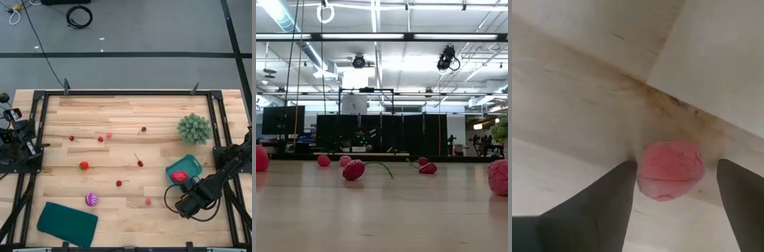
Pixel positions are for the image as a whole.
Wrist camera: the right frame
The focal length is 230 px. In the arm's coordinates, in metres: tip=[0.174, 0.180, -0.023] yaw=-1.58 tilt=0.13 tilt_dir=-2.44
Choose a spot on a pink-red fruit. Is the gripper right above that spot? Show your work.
Pink-red fruit: at (671, 173)
Where the gripper would land: (678, 165)
Offset right in the picture ≈ -0.005 m
Offset up in the picture ≈ 0.008 m (measured in the arm's xy plane; from this camera angle, the point appears below the landing spot)
Picture right, in the arm's axes = (cos(yaw), sin(yaw)) = (cos(-1.58), sin(-1.58)) = (-0.009, -1.000)
Picture up, in the arm's axes = (-sin(yaw), cos(yaw)) = (1.000, -0.009)
Move = offset right × picture right + offset up × picture up = -0.005 × (-0.009, -1.000) + 0.008 × (1.000, -0.009) = (0.008, 0.005) m
Goal = tip + move = (0.174, 0.180) + (0.008, 0.005) = (0.182, 0.185) m
Length of the move = √(0.008² + 0.005²) = 0.009 m
Lined up (within 0.02 m)? 0.009 < 0.02, so yes
